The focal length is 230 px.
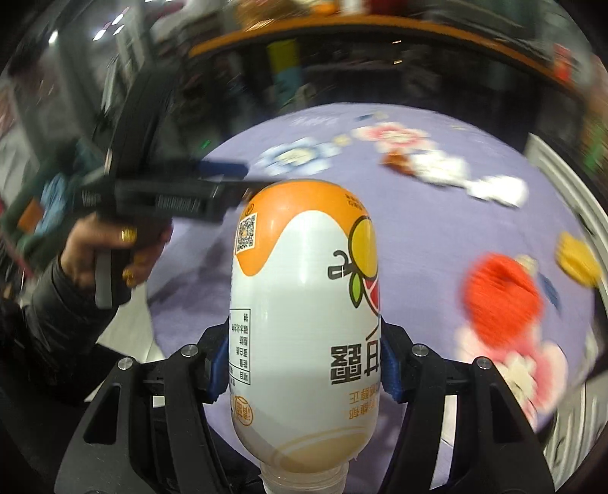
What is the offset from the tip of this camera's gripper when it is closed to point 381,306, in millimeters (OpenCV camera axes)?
(69, 19, 70)

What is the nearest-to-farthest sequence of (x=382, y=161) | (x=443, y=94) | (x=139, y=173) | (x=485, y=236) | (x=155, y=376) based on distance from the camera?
1. (x=155, y=376)
2. (x=139, y=173)
3. (x=485, y=236)
4. (x=382, y=161)
5. (x=443, y=94)

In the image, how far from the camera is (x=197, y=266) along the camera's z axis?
26.2cm

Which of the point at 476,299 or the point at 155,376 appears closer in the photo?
the point at 155,376

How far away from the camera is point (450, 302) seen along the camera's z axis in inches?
7.40

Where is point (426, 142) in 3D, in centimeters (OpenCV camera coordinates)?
(25.2, -21.3, 40.0)

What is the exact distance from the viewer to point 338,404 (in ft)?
0.198

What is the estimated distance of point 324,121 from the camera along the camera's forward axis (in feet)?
1.697

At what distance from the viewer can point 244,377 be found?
0.067 meters

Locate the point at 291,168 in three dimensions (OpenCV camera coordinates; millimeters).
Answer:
(-22, -130, 377)

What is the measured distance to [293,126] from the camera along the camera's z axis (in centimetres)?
51.4

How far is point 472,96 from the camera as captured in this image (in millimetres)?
990

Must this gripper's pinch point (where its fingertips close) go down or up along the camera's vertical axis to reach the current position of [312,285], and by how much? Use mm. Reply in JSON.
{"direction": "up", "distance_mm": 25}

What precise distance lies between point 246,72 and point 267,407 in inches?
46.46

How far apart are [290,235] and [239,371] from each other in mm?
50

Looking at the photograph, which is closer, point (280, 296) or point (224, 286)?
point (280, 296)

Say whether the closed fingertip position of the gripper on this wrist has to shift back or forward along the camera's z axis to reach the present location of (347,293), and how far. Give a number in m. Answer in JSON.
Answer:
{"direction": "back", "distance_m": 0.059}

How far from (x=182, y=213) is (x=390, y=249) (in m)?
0.201

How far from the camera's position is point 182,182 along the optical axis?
0.425ft

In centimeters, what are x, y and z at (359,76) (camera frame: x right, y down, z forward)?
(39.9, -122.5, 133.0)

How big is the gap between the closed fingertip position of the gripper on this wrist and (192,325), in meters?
0.149

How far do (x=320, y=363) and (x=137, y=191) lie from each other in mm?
147

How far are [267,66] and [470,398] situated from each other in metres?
1.285

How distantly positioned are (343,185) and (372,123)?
275mm

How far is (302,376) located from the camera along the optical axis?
0.062 m

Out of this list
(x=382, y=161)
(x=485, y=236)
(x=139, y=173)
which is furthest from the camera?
(x=382, y=161)

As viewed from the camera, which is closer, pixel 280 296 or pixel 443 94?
pixel 280 296
